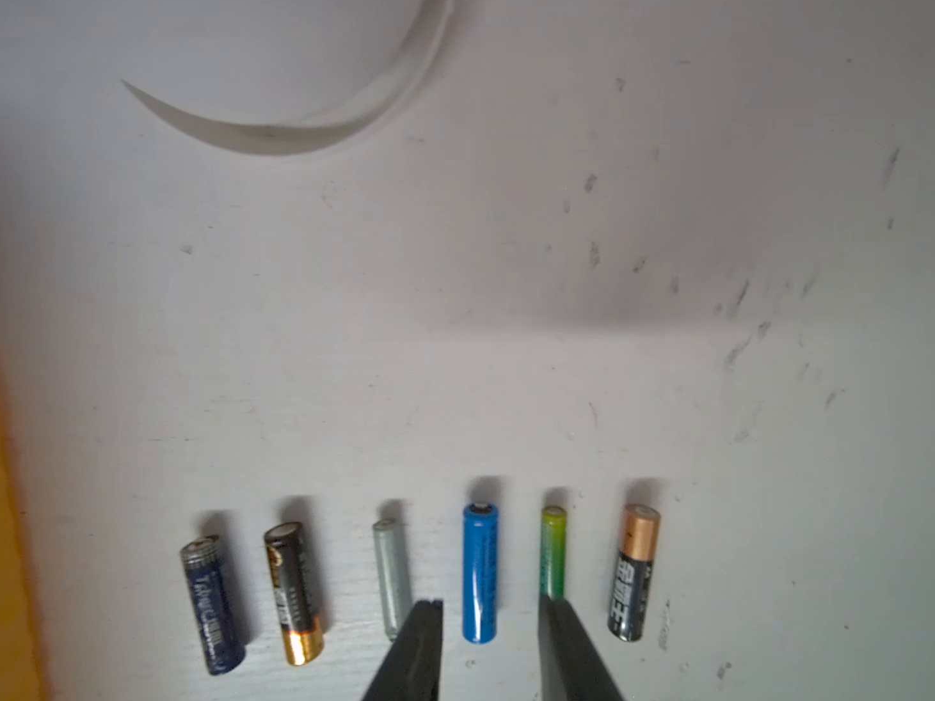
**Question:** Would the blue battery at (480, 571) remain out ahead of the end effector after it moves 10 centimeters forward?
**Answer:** Nope

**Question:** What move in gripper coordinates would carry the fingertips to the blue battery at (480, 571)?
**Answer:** 0.3 centimeters to the left; 4.6 centimeters down; 5.3 centimeters forward

